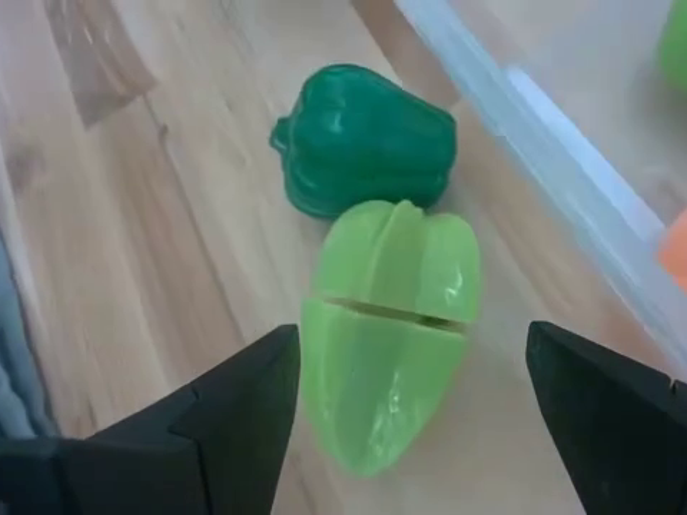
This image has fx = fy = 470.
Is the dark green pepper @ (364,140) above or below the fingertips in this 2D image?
Above.
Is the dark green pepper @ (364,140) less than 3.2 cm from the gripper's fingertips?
No.
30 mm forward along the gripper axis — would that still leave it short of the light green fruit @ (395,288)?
No.
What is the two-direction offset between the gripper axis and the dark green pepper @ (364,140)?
Left: 1.3 cm, then up: 4.1 cm.
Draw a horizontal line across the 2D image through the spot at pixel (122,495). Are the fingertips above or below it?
Above.
